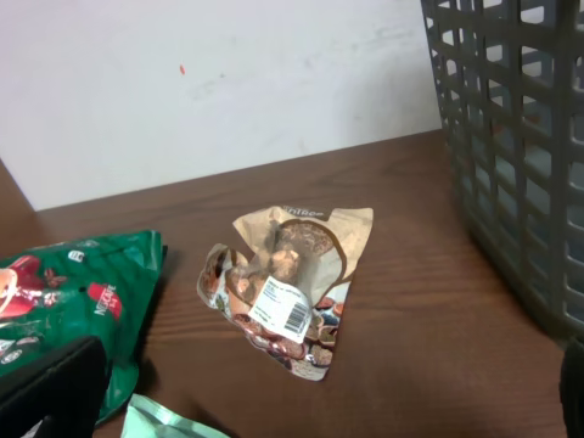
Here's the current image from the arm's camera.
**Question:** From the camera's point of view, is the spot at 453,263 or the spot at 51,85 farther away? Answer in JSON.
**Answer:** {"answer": "spot at 51,85"}

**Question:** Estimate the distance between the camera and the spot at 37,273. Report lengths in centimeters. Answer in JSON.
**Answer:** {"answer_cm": 35}

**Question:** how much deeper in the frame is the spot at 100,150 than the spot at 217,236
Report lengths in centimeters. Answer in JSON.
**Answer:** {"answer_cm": 16}

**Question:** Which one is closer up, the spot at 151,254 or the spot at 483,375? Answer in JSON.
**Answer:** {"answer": "spot at 483,375"}

